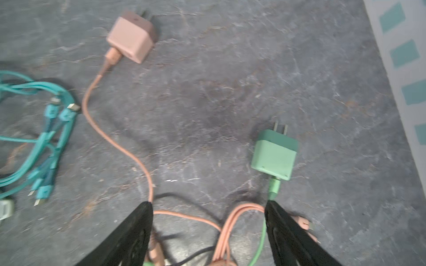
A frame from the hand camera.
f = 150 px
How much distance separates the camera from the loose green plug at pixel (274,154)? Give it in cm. 16.9 cm
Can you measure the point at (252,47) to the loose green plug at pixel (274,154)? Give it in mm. 143 mm
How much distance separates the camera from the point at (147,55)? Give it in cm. 20.6 cm
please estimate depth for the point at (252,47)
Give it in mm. 213 mm
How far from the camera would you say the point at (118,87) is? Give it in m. 0.198 m
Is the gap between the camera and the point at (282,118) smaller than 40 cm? yes
